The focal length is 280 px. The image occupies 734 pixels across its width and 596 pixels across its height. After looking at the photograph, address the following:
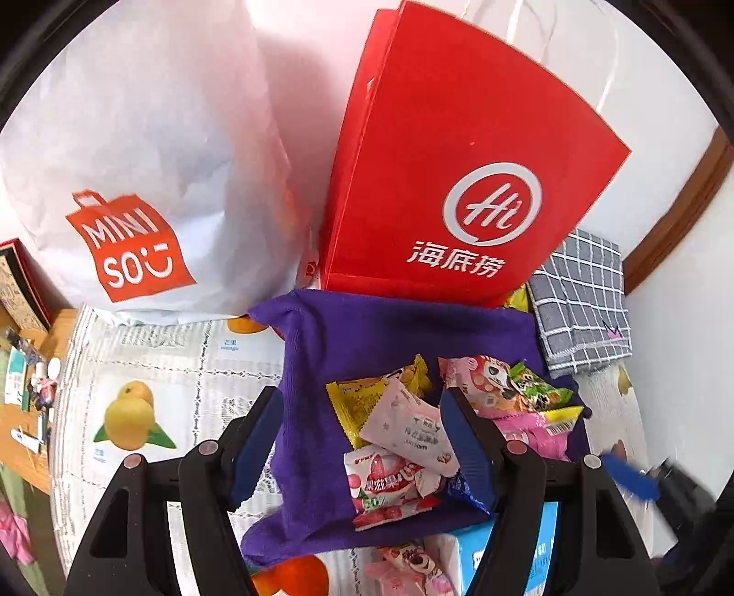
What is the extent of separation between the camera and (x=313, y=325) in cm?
23.9

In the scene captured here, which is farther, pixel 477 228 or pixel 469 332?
pixel 469 332

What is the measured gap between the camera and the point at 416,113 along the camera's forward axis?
126mm

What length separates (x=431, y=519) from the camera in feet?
0.576

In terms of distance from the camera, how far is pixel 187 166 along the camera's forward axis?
0.104 m

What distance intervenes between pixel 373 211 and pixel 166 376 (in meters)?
0.225

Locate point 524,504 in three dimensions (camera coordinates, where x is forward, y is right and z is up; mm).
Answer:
(50, 41, -47)

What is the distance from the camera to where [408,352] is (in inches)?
10.89

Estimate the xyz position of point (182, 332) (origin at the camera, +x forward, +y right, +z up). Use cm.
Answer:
(23.3, -17.2, -1.3)

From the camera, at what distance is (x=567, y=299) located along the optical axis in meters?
0.315

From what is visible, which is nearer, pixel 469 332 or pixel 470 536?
pixel 470 536

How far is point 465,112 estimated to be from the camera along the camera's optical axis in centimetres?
12.3

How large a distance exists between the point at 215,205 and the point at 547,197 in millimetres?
239

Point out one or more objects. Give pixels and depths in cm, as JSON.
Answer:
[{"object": "white MINISO bag", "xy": [138, 184], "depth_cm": 9.8}, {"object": "purple cloth", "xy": [321, 367], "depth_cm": 24.6}, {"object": "red paper bag", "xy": [441, 174], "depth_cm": 16.4}, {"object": "tablecloth", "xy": [138, 367], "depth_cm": 20.0}]

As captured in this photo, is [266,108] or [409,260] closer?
[266,108]

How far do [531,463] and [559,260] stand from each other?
0.401 m

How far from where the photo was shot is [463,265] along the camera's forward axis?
0.250 m

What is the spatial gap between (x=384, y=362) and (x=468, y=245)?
0.133 meters
